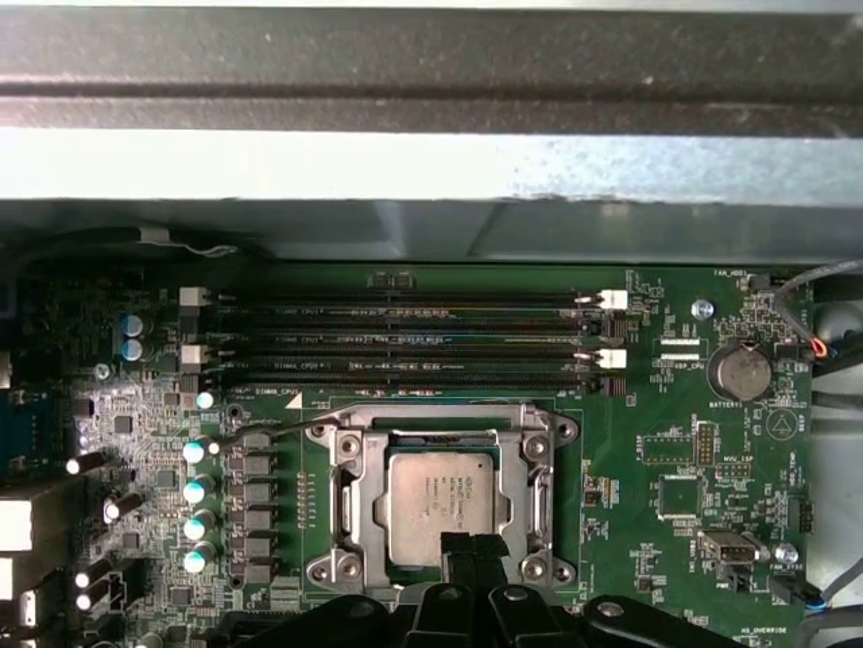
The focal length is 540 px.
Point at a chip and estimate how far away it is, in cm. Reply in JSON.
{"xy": [441, 492], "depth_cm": 19.5}
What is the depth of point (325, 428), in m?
0.202
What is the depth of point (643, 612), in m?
0.097
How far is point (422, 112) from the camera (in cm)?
5.3
